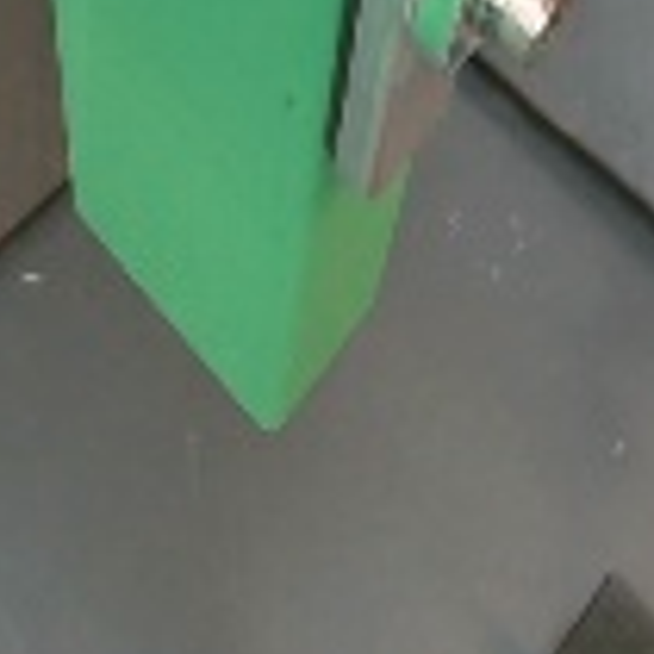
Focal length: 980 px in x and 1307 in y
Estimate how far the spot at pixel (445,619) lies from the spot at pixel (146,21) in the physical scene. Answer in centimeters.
Around 22.5 cm, point to point.

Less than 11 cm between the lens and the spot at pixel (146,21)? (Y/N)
N

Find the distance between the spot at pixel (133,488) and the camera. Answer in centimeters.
I'd say 33.0 cm.

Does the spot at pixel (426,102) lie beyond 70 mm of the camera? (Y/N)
Y

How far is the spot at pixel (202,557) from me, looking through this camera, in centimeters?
I'd say 32.6 cm.

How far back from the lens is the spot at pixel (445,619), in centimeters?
33.3 cm or so.

